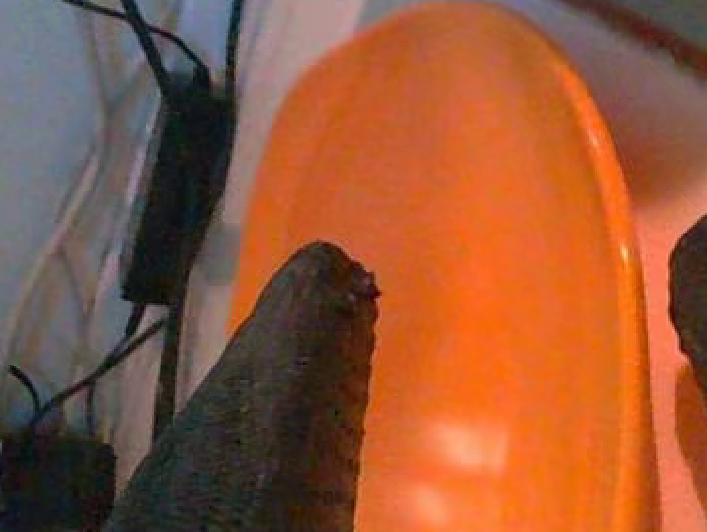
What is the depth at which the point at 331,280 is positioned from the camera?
9.4 cm

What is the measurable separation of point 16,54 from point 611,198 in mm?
412

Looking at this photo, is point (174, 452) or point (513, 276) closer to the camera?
point (174, 452)

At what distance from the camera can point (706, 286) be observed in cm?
9.2

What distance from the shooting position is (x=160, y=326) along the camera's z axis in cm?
50.8

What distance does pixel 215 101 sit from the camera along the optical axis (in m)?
0.455

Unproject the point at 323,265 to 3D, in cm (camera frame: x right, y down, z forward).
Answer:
(-0.3, 0.0, 9.6)

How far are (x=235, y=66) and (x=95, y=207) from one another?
135 millimetres

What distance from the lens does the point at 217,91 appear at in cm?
46.2

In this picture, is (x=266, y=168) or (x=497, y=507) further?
(x=266, y=168)

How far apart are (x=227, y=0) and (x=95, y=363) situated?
0.259 meters

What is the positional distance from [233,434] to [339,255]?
1.36 inches

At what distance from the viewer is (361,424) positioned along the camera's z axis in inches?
3.76

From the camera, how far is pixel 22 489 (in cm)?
53.7

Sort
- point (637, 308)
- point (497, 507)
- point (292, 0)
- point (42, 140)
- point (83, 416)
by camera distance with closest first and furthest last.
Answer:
point (637, 308) → point (497, 507) → point (292, 0) → point (42, 140) → point (83, 416)

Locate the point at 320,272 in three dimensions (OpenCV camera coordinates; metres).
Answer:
(-0.004, 0.001, 0.094)

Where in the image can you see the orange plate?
[463,339]

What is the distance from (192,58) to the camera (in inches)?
18.03
